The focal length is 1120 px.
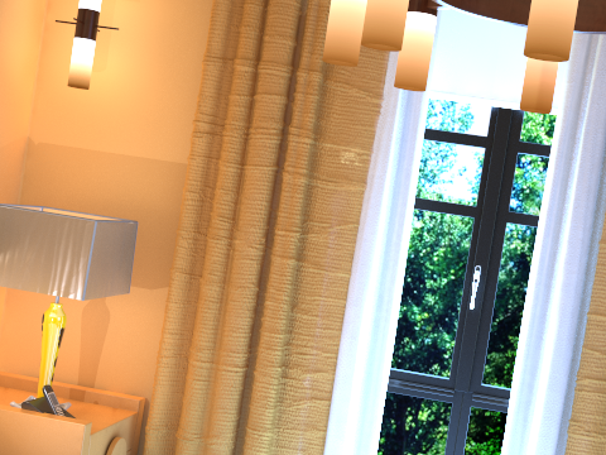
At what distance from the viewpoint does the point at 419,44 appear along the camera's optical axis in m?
2.97

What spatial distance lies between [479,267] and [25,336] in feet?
6.48

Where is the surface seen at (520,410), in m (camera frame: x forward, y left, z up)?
(4.39, -0.86, -0.72)

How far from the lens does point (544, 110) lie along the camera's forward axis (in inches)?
120

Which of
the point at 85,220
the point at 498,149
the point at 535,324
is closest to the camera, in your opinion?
the point at 85,220

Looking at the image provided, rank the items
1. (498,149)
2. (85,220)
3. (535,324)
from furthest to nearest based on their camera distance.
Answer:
(498,149), (535,324), (85,220)

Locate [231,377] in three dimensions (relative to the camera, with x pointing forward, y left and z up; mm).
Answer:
(4463, 284, -598)

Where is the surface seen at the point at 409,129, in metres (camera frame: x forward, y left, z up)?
(4.47, -0.43, 0.39)

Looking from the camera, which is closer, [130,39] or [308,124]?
[308,124]

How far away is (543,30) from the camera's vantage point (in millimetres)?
2108

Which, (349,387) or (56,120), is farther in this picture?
(56,120)

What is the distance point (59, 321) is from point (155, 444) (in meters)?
0.66

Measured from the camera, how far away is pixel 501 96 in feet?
15.5

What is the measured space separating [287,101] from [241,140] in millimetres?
240

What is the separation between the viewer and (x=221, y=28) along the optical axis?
178 inches

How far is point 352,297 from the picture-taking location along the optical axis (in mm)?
4440

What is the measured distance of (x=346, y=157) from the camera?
4.45 meters

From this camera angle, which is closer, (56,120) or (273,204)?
(273,204)

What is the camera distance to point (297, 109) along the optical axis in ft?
14.6

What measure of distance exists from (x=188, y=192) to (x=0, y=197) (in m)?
0.82

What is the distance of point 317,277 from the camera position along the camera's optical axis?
14.7ft

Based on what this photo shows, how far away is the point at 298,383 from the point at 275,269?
472 mm

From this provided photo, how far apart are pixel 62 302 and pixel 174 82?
106 centimetres
